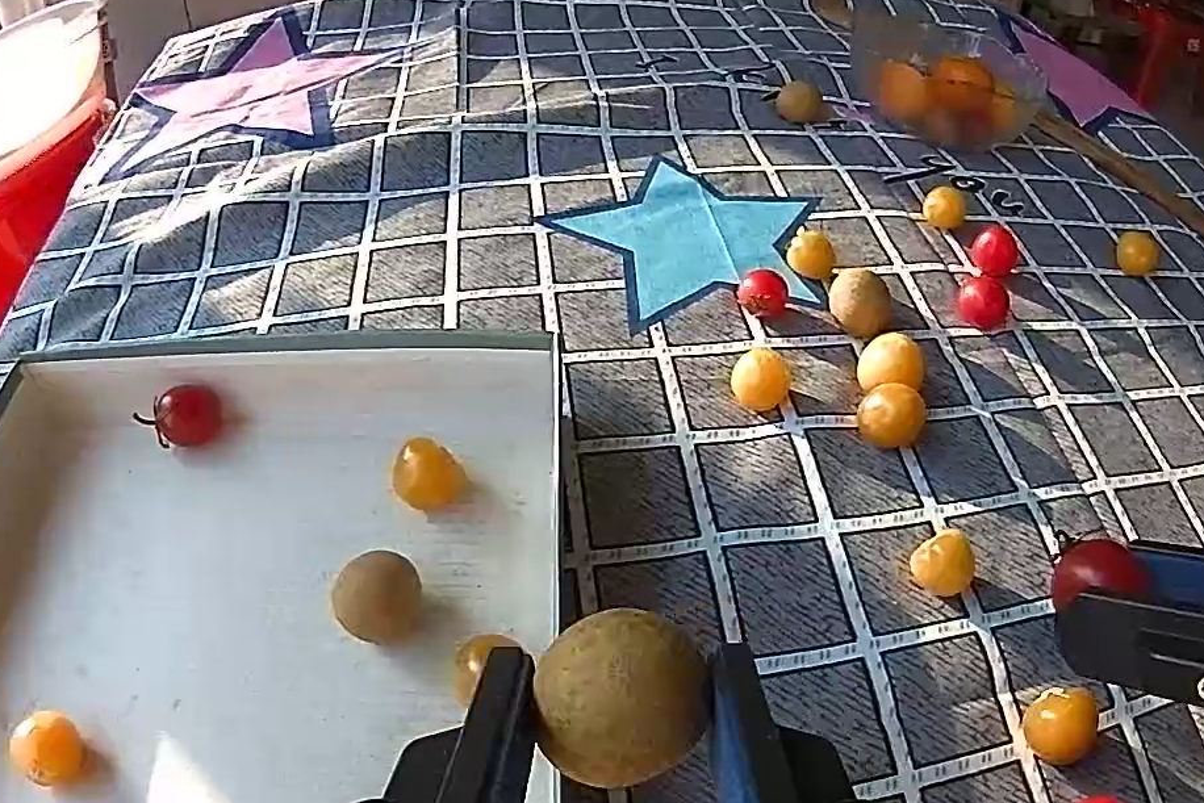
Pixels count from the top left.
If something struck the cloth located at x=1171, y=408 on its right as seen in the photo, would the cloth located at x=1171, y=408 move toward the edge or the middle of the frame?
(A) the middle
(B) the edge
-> A
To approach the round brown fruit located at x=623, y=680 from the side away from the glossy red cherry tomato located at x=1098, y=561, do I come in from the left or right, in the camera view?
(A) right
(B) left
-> B
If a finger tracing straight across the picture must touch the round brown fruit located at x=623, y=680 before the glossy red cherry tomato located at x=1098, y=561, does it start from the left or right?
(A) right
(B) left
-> B
